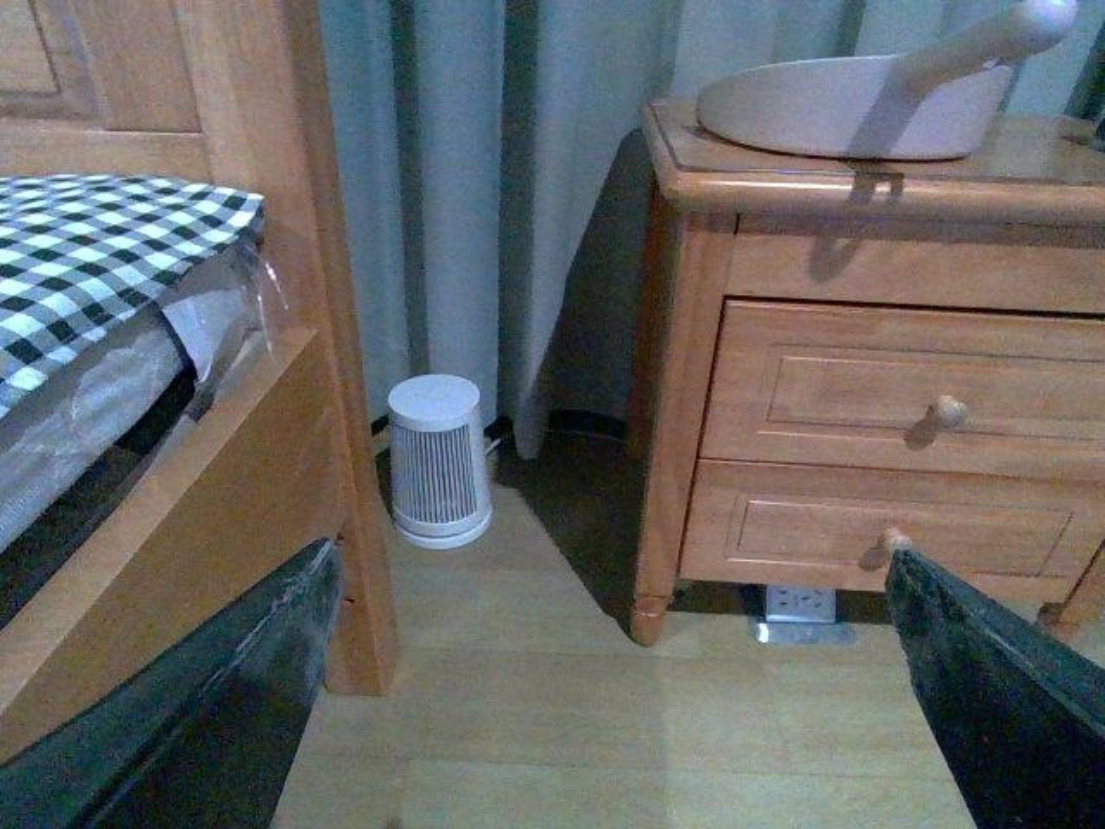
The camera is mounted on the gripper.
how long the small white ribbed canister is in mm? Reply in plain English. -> 224 mm, roughly.
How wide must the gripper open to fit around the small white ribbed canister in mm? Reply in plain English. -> My estimate is 120 mm.
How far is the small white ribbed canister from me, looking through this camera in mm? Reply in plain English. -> About 842 mm.
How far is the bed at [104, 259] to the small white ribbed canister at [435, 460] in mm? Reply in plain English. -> The distance is about 546 mm.
